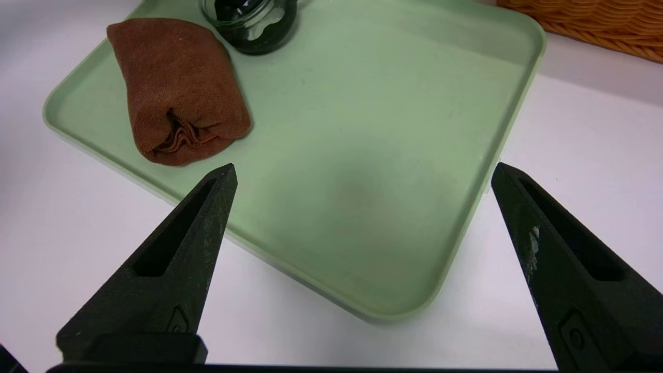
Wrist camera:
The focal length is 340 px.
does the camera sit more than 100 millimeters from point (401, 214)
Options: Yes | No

Yes

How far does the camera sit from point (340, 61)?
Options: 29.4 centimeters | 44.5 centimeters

29.4 centimeters

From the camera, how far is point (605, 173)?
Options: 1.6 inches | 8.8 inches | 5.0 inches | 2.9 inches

8.8 inches

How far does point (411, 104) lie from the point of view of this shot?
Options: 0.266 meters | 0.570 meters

0.266 meters

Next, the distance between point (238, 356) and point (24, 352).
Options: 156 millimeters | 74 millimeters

156 millimeters

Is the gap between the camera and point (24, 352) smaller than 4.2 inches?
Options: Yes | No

No

